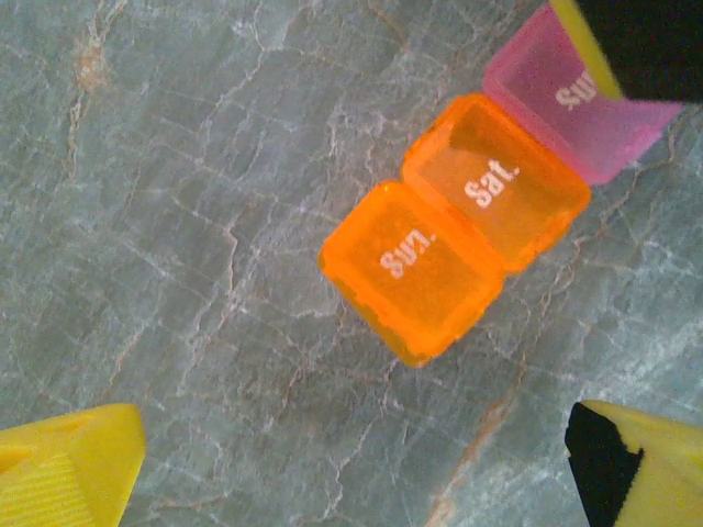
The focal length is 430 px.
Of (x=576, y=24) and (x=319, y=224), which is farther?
(x=319, y=224)

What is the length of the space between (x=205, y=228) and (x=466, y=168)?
81mm

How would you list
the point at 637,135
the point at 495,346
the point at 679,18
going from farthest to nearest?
the point at 495,346
the point at 637,135
the point at 679,18

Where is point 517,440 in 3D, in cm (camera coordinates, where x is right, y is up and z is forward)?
(5.0, -5.1, 12.4)

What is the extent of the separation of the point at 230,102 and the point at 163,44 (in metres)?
0.030

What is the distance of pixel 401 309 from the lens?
102 mm

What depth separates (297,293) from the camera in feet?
0.434

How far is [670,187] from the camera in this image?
0.118m

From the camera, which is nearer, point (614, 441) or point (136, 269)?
point (614, 441)

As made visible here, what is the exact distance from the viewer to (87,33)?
0.141 meters

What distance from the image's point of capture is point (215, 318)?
0.446 ft

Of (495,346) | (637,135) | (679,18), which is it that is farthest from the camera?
(495,346)

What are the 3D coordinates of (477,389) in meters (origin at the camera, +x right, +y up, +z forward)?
(0.038, -0.036, 0.125)

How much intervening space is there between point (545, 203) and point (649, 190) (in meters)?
0.043

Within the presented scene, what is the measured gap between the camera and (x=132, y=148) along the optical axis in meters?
0.139

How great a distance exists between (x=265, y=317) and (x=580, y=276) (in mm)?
93

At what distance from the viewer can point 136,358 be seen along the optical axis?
14.0cm

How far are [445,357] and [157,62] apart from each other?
0.424 ft

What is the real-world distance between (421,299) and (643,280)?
68 mm

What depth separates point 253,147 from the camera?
13.4 centimetres

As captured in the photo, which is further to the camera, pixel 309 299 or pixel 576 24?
pixel 309 299

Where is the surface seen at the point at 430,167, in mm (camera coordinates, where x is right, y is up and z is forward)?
(20, 24, 105)

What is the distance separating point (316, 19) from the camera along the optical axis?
131mm
